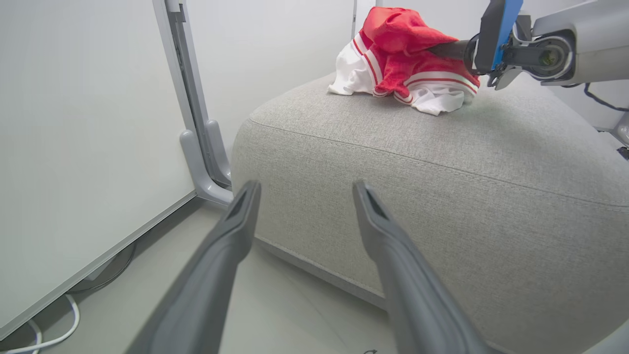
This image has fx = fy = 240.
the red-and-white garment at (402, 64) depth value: 31.8cm
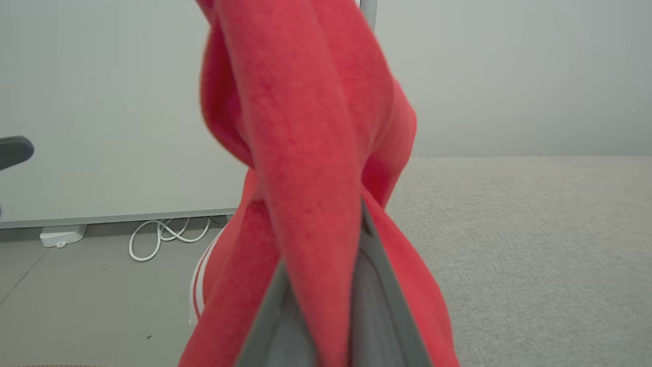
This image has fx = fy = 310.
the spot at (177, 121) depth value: 69.0cm
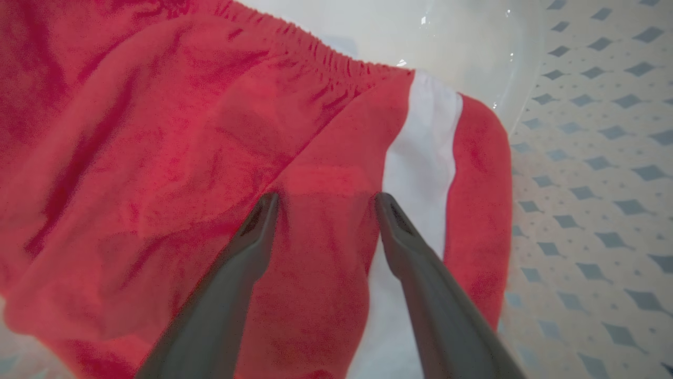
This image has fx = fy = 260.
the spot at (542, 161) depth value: 10.1cm
